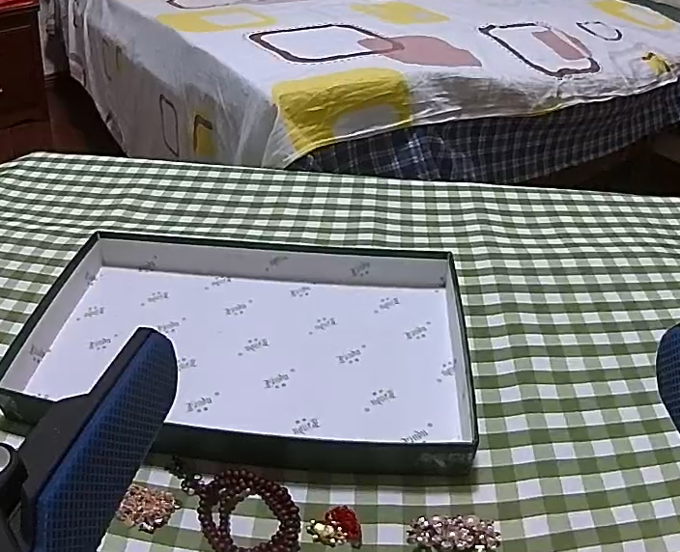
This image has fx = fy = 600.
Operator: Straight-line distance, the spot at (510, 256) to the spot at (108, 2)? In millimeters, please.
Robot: roughly 1427 mm
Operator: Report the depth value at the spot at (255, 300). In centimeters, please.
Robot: That's 50.1 cm.
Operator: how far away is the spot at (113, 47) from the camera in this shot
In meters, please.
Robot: Around 1.367 m.
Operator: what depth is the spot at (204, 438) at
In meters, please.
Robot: Roughly 0.349 m from the viewpoint.
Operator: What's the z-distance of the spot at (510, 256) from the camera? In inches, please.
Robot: It's about 22.2 in away.
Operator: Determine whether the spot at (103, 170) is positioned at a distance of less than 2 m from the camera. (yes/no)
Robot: yes
